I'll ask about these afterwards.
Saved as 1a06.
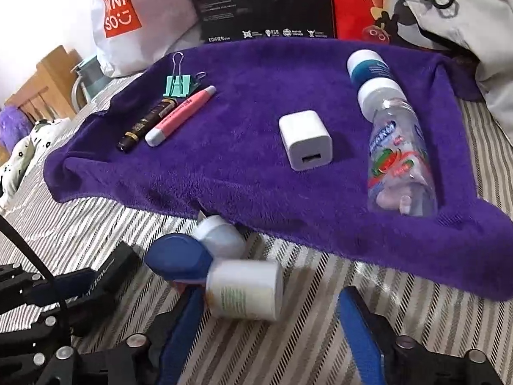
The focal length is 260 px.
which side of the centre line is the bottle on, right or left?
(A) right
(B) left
(A) right
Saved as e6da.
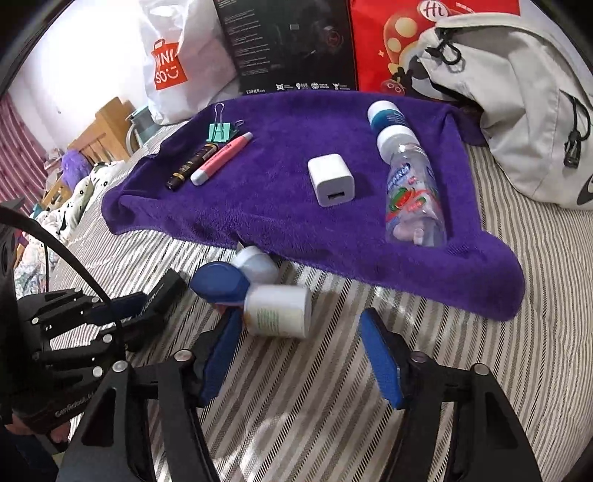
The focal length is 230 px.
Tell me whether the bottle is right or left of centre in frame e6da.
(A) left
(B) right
(B) right
